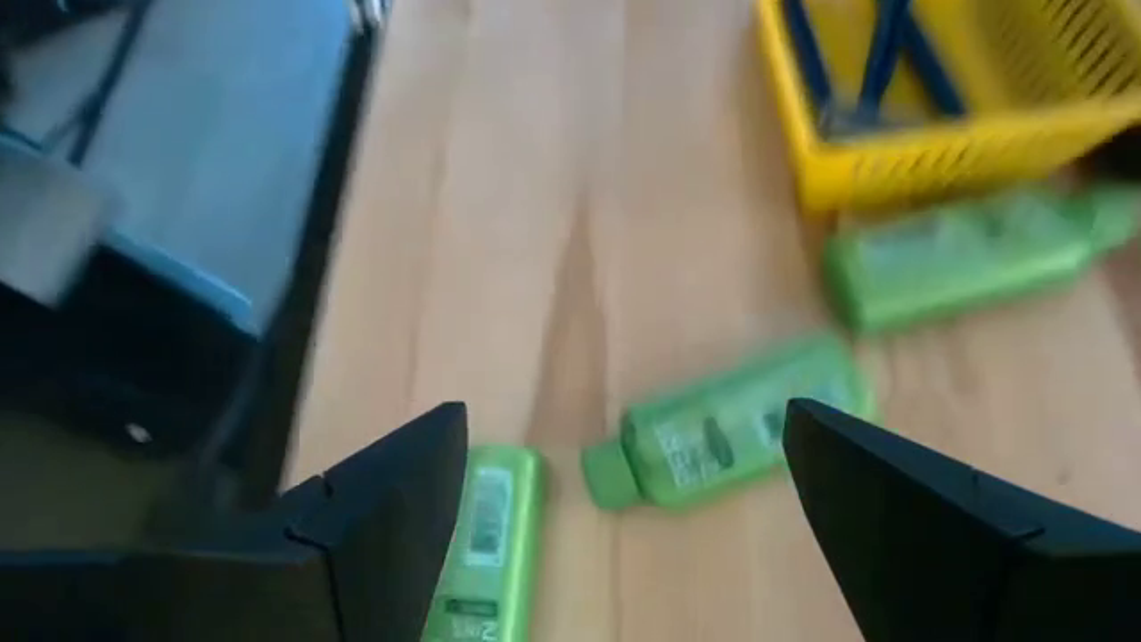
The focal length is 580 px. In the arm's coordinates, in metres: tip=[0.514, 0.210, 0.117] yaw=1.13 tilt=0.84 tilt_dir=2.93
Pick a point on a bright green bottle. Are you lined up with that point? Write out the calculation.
Bright green bottle: at (972, 252)
Where the gripper would land if lowered vertically: (680, 495)
Gap right in the image ≈ 0.105 m
Gap up in the image ≈ 0.076 m
Image right, in the arm's axes = (cos(yaw), sin(yaw)) = (cos(1.13), sin(1.13)) = (0.427, 0.904)
Image up, in the arm's axes = (-sin(yaw), cos(yaw)) = (-0.904, 0.427)
Move = gap right × image right + gap up × image up = 0.105 × (0.427, 0.904) + 0.076 × (-0.904, 0.427) = (-0.024, 0.127) m
New position = tip + move = (0.514, 0.210) + (-0.024, 0.127) = (0.490, 0.337) m
Length of the move = √((-0.024)² + 0.127²) = 0.129 m
Lined up (within 0.02 m)? 0.129 ≥ 0.02, so no
